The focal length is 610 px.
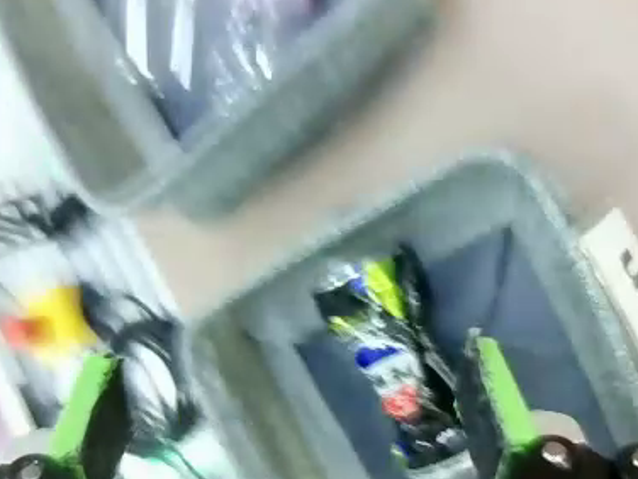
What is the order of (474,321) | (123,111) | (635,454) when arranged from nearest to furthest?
(635,454) < (474,321) < (123,111)

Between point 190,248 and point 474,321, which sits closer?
point 474,321

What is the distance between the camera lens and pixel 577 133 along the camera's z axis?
33.0cm

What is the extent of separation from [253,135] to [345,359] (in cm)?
15.9

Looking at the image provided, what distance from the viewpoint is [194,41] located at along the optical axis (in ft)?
1.34

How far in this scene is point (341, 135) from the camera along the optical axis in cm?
38.8

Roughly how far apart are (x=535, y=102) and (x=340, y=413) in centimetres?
22.9

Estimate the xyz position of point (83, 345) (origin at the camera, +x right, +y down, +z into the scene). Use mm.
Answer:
(-251, 116, 626)

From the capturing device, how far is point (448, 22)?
0.35m

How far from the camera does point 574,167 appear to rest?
13.13 inches

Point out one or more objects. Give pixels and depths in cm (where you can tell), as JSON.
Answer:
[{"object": "dark can", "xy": [394, 342], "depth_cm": 33.1}, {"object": "basket", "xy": [504, 182]}]

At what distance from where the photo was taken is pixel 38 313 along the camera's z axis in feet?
2.06

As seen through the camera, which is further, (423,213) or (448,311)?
(448,311)

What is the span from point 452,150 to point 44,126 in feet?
0.79

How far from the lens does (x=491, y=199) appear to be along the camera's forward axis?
341mm

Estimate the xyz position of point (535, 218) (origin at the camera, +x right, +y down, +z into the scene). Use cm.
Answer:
(12.0, -1.1, 33.0)

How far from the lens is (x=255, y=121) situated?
1.010 feet

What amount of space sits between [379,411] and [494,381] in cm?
27.1
